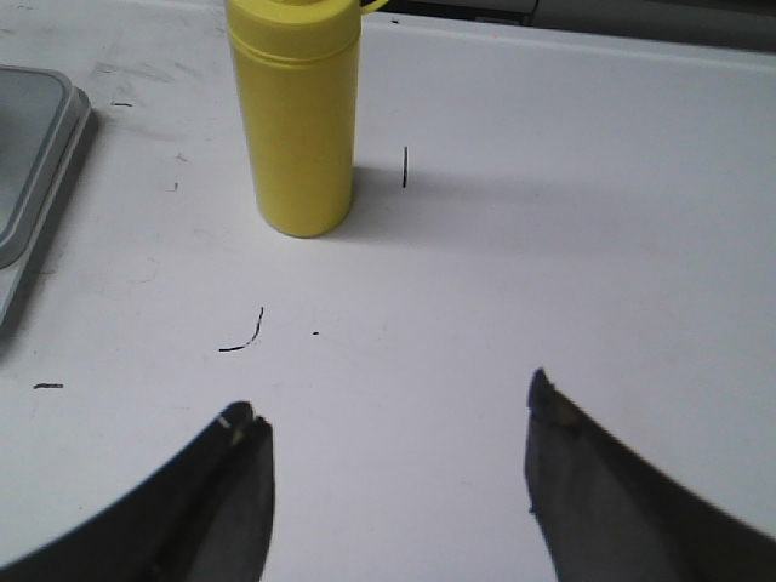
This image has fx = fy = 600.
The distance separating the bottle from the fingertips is 8 in.
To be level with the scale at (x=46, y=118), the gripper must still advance 11 in.
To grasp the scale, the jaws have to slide left.
